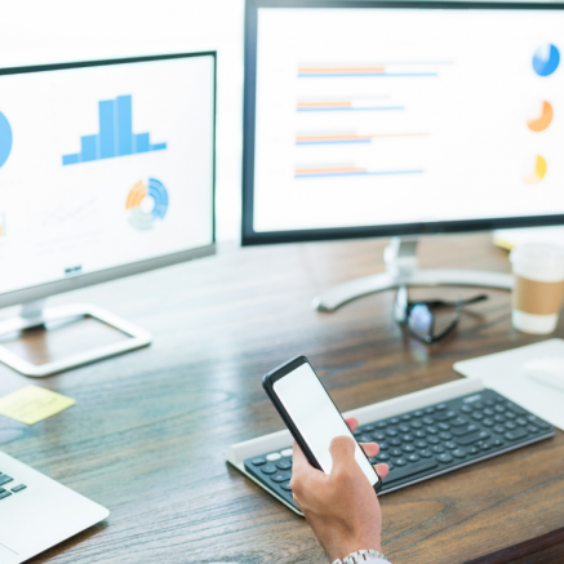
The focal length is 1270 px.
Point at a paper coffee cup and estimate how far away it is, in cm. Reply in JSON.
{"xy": [538, 285], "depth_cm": 158.9}
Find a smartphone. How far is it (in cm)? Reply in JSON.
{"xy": [311, 414], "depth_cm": 123.2}
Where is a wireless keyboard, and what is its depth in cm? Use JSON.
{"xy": [425, 442], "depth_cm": 133.8}
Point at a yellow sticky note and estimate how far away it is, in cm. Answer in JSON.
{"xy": [31, 404], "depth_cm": 141.1}
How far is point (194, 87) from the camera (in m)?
1.554
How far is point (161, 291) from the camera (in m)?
1.722
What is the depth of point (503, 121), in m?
1.659
